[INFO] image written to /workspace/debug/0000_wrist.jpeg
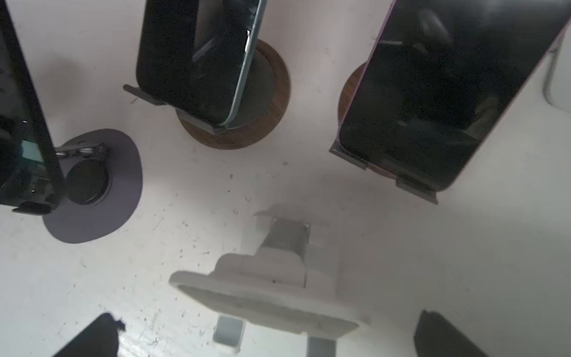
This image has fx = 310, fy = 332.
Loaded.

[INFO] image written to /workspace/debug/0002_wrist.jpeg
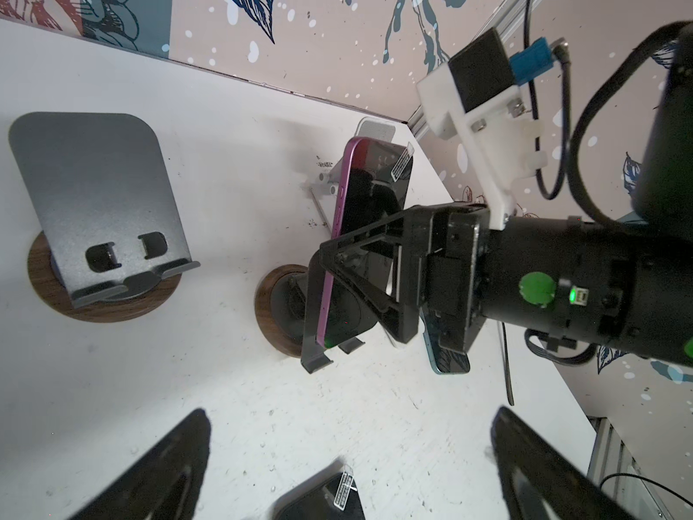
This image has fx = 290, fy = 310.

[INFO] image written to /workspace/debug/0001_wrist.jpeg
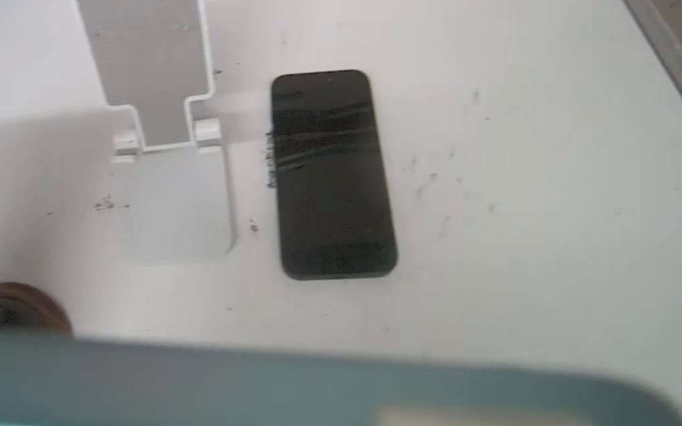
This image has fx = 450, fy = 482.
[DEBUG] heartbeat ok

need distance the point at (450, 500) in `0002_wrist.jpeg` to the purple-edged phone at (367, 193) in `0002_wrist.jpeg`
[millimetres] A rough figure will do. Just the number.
304
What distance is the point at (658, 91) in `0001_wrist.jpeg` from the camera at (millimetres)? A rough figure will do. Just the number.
386
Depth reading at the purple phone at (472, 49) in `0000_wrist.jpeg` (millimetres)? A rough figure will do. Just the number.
146
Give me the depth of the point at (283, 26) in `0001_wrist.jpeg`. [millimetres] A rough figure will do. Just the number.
370
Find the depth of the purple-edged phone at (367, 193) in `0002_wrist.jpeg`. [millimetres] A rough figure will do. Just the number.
198
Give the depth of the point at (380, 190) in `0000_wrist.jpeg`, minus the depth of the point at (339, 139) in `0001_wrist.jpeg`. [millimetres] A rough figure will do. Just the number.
-101
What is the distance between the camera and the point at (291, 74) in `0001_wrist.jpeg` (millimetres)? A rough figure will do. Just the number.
336
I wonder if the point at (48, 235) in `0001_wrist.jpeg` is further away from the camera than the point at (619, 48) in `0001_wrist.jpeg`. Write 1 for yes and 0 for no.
0
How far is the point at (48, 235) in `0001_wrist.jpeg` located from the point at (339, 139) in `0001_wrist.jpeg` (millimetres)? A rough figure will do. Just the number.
206
